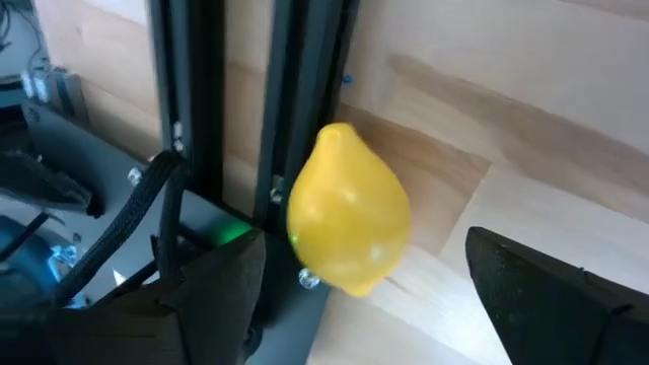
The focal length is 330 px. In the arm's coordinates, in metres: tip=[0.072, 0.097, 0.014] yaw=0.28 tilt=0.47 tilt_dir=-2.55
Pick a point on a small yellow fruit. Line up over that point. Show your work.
Small yellow fruit: at (350, 207)
Going straight down, the gripper lands at: (359, 240)
Offset right in the image ~ -0.004 m
Offset up in the image ~ 0.011 m
Image right, in the arm's axes = (cos(yaw), sin(yaw)) = (cos(0.28), sin(0.28)) = (0.961, 0.276)
Image up, in the arm's axes = (-sin(yaw), cos(yaw)) = (-0.276, 0.961)
Move = offset right * image right + offset up * image up = -0.004 * (0.961, 0.276) + 0.011 * (-0.276, 0.961) = (-0.007, 0.009) m
Target = tip + move = (0.072, 0.097) + (-0.007, 0.009) = (0.065, 0.106) m
Distance to move = sqrt((-0.007)**2 + 0.009**2) = 0.011 m
Lined up already (within 0.02 m)? 0.011 < 0.02, so yes
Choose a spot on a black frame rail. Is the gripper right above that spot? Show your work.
Black frame rail: at (294, 92)
Going straight down, the gripper lands at: (359, 240)
Offset right in the image ~ -0.032 m
Offset up in the image ~ 0.043 m
Image right, in the arm's axes = (cos(yaw), sin(yaw)) = (cos(0.28), sin(0.28)) = (0.961, 0.276)
Image up, in the arm's axes = (-sin(yaw), cos(yaw)) = (-0.276, 0.961)
Move = offset right * image right + offset up * image up = -0.032 * (0.961, 0.276) + 0.043 * (-0.276, 0.961) = (-0.043, 0.032) m
Target = tip + move = (0.072, 0.097) + (-0.043, 0.032) = (0.029, 0.129) m
Distance to move = sqrt((-0.043)**2 + 0.032**2) = 0.054 m
Lined up (within 0.02 m)? 0.054 >= 0.02, so no
